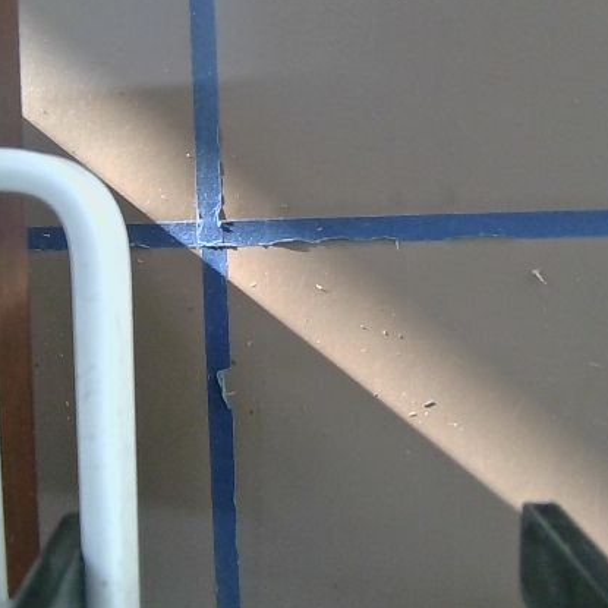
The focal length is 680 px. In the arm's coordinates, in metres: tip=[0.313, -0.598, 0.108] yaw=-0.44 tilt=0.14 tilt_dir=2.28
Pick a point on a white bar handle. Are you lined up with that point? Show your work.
White bar handle: pixel (103, 359)
Going straight down, the gripper lands at: (326, 409)
Offset right in the picture ~ -0.032 m
Offset up in the picture ~ 0.046 m
Picture right, in the arm's axes = (cos(yaw), sin(yaw)) = (cos(-0.44), sin(-0.44)) = (0.905, -0.426)
Picture up, in the arm's axes = (-sin(yaw), cos(yaw)) = (0.426, 0.905)
Move = offset right * picture right + offset up * picture up = -0.032 * (0.905, -0.426) + 0.046 * (0.426, 0.905) = (-0.009, 0.055) m
Goal = tip + move = (0.313, -0.598) + (-0.009, 0.055) = (0.304, -0.543) m
Length of the move = sqrt((-0.009)**2 + 0.055**2) = 0.056 m
Lined up (within 0.02 m)? 0.056 >= 0.02, so no
